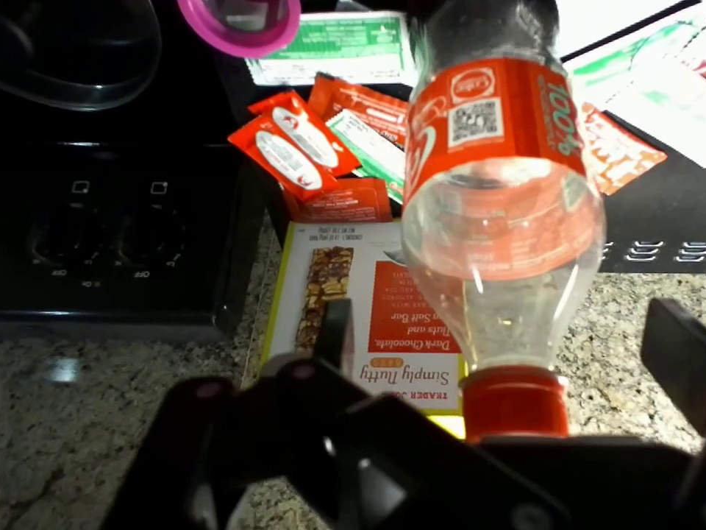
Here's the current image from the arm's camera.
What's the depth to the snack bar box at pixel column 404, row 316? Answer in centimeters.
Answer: About 36.4 cm.
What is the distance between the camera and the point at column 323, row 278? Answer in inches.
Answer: About 15.5 in.
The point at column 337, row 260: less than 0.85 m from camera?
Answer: Yes.
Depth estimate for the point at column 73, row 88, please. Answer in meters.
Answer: About 0.523 m.
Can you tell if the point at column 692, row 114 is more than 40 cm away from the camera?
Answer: No.
